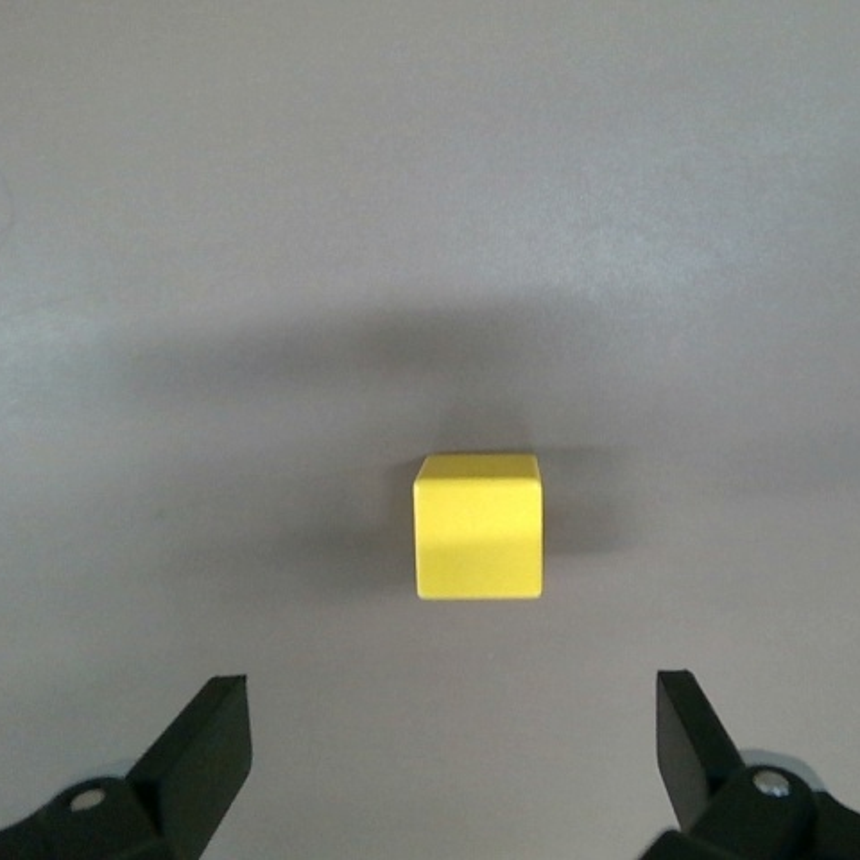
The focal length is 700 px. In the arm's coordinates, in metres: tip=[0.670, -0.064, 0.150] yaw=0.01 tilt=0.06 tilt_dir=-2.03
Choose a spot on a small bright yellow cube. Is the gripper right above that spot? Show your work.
Small bright yellow cube: at (477, 500)
Spot straight below the gripper: (476, 536)
Error right in the image: about 0.001 m
Error up in the image: about 0.015 m
Image right, in the arm's axes = (cos(yaw), sin(yaw)) = (cos(0.01), sin(0.01)) = (1.000, 0.010)
Image up, in the arm's axes = (-sin(yaw), cos(yaw)) = (-0.010, 1.000)
Move = error right * image right + error up * image up = 0.001 * (1.000, 0.010) + 0.015 * (-0.010, 1.000) = (0.001, 0.015) m
New position = tip + move = (0.670, -0.064) + (0.001, 0.015) = (0.671, -0.049) m
Length of the move = sqrt(0.001^2 + 0.015^2) = 0.015 m
Lined up (within 0.02 m)? 0.015 < 0.02, so yes
